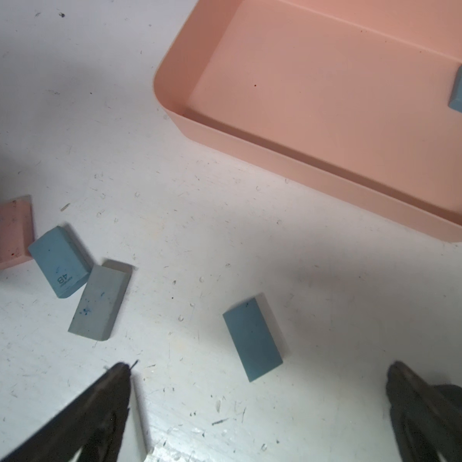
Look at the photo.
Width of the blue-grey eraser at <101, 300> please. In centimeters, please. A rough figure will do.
Around 3 centimeters, I'd say.
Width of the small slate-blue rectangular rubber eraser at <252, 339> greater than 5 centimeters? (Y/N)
N
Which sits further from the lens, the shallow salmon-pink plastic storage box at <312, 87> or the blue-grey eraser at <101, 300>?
It's the shallow salmon-pink plastic storage box.
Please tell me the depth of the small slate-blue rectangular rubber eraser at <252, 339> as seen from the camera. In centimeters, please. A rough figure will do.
17 centimeters or so.
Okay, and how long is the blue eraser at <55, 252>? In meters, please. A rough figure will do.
Around 0.05 meters long.
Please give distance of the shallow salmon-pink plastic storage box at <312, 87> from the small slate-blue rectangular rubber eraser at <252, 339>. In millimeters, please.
Close to 204 millimeters.
